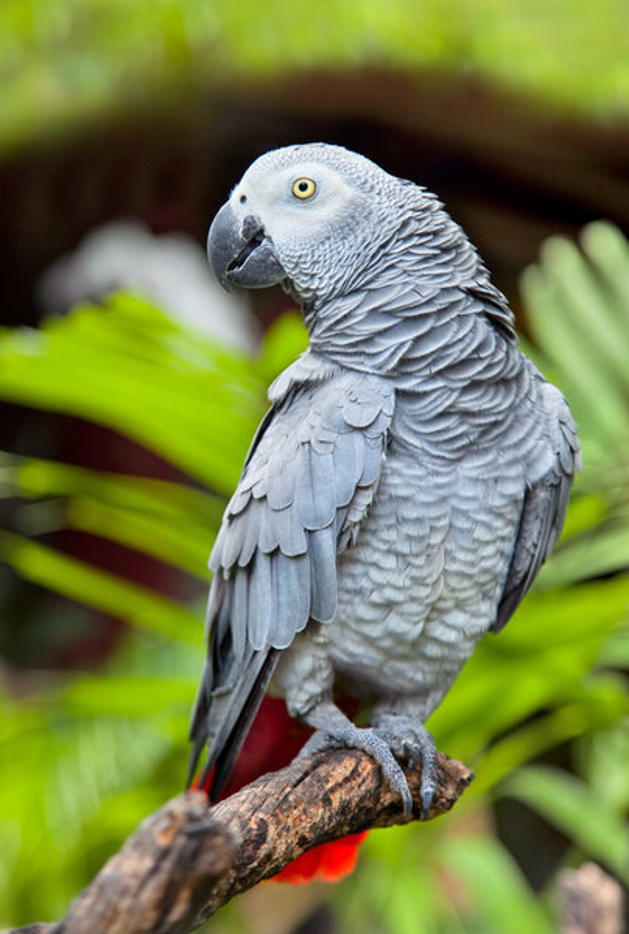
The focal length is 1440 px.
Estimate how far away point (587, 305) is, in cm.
72.2
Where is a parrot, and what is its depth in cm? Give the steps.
Pixel: (372, 470)
Edges: (386, 172), (405, 811)
Size in the image = sqrt((405 - 386)^2 + (811 - 172)^2) = 639 px
Physical size ≈ 24.5 cm
Depth = focal length * physical size / size in the image = 1440 * 24.5 / 639 = 55.2 cm
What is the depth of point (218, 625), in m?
0.583
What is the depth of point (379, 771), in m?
0.559
